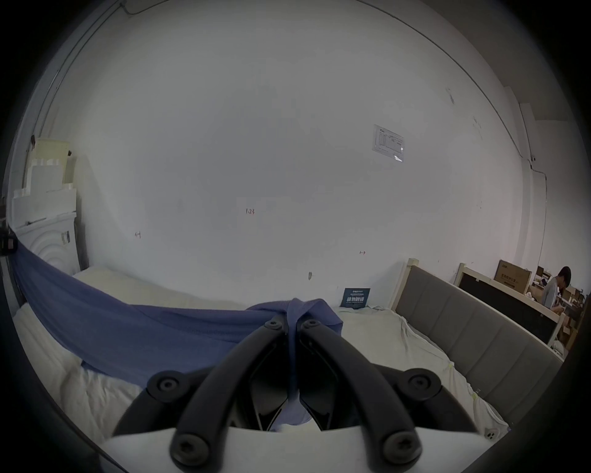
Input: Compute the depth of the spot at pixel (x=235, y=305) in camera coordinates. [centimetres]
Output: 81.2 cm
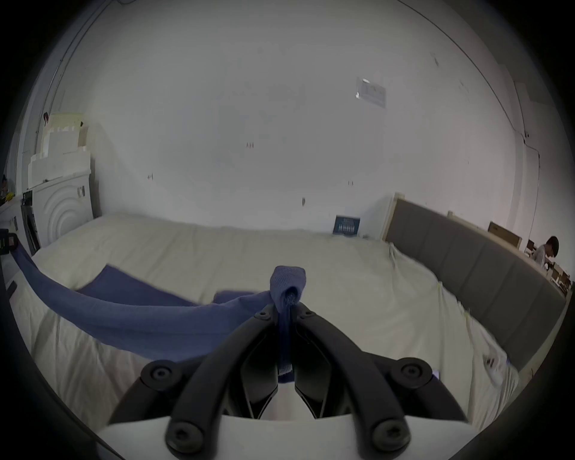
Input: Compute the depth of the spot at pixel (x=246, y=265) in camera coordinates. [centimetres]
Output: 58.1 cm
